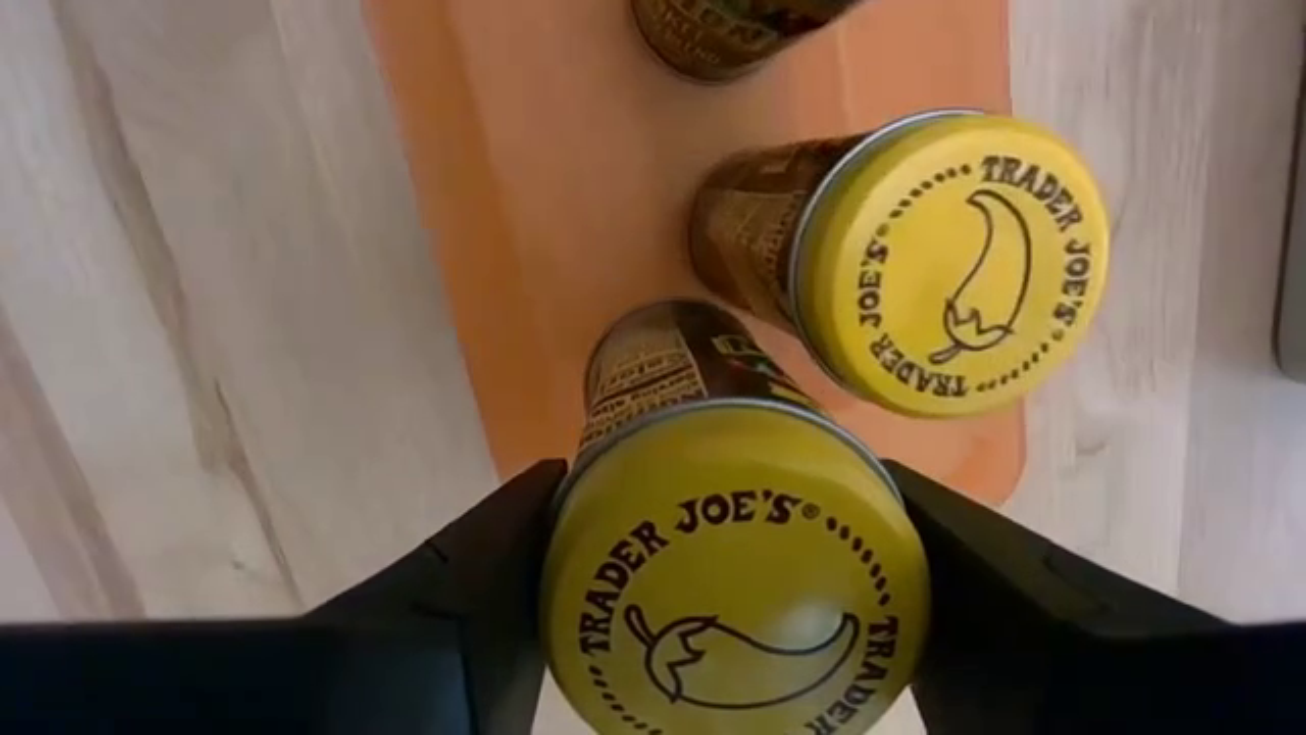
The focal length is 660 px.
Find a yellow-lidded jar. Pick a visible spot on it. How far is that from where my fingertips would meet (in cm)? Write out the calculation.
Where the fingertips would meet: pixel (723, 484), depth ≈ 10.9 cm
Yellow-lidded jar: pixel (909, 237), depth ≈ 10.0 cm
Ahead = object depth - fingertip depth = 10.0 - 10.9 = -0.9 cm
Right of the fingertips ≈ 2.7 cm
Down from the fingertips ≈ -3.9 cm
Distance = sqrt(ahead^2 + right^2 + down^2) = sqrt((-0.9)^2 + 2.7^2 + (-3.9)^2) = 4.8 cm
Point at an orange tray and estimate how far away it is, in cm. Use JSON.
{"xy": [564, 139], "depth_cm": 19.3}
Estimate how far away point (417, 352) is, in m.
0.204
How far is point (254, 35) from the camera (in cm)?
17.6
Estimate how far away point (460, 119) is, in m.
0.188
